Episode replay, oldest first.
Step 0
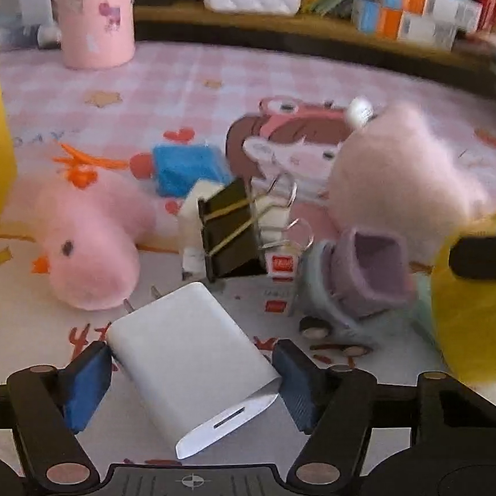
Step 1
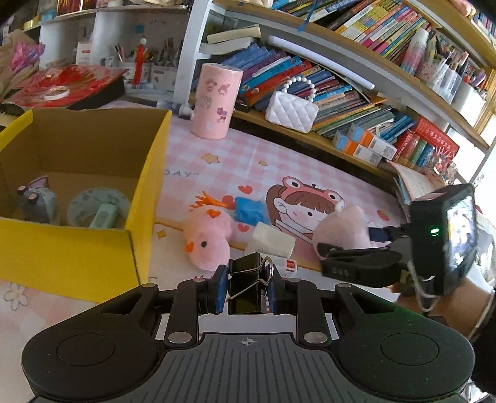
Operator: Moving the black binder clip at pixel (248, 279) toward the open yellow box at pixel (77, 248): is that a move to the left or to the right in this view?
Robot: Left.
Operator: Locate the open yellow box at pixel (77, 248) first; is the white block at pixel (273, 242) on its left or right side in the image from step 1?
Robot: Right.
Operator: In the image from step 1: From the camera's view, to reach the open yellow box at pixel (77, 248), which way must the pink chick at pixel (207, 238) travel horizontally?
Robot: Left.
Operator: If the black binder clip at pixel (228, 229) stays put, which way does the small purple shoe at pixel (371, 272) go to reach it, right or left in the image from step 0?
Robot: Left.
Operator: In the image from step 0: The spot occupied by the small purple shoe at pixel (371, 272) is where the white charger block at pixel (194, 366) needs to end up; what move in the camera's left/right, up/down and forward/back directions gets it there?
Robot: 7.4 cm to the right / 2.7 cm up / 3.9 cm forward.
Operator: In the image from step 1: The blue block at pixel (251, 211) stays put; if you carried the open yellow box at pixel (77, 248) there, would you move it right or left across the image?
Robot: Right.
